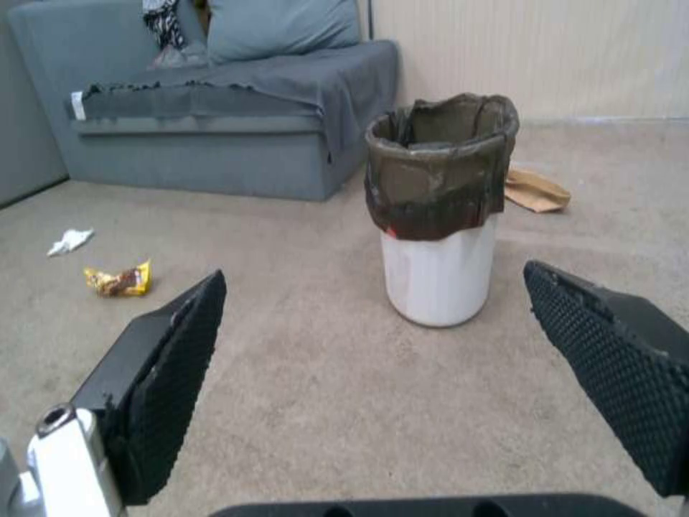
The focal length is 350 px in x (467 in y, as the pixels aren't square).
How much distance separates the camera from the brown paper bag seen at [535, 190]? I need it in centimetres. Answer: I'd say 98 cm.
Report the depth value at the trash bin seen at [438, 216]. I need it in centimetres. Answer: About 55 cm.
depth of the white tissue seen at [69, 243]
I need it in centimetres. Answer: Roughly 109 cm.
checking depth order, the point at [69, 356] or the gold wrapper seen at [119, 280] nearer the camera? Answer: Going with the point at [69, 356].
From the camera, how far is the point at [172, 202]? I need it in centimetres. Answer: The depth is 127 cm.
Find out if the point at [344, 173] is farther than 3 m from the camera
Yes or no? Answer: no
